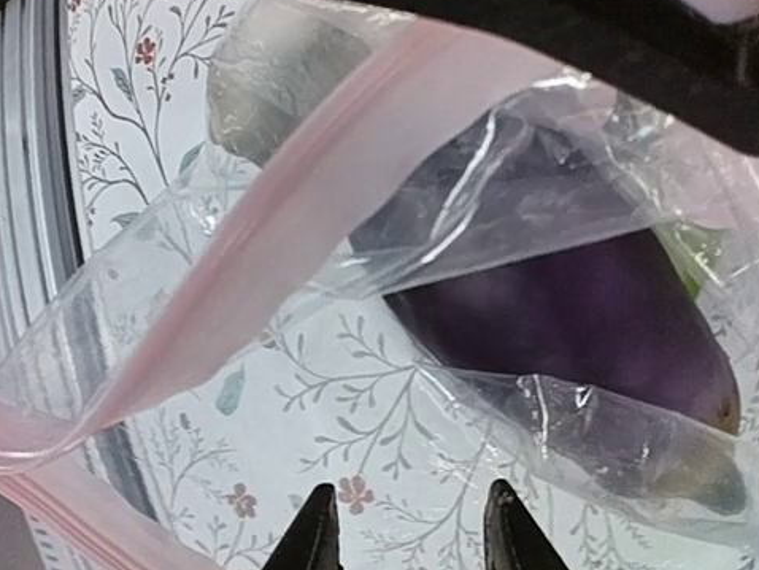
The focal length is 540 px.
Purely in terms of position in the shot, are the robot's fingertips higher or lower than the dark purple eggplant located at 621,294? In the shot, the robot's fingertips appear lower than the dark purple eggplant located at 621,294.
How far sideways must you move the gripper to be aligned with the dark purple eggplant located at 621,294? About 2.5in right, I think.
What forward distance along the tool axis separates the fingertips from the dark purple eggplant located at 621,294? Around 2.5in to go.
